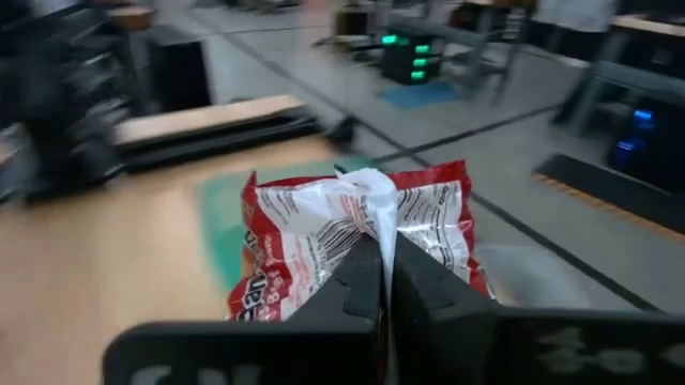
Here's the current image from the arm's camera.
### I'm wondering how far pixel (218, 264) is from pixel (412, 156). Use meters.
Close to 1.971 m.

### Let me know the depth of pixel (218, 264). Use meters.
Looks like 0.358 m.

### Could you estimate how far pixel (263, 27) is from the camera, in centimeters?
Somewhere near 406.1 cm.

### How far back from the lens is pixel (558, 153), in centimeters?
Roughly 241.5 cm.

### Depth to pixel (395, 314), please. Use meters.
I'd estimate 0.083 m.

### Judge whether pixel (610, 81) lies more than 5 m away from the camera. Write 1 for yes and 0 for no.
0

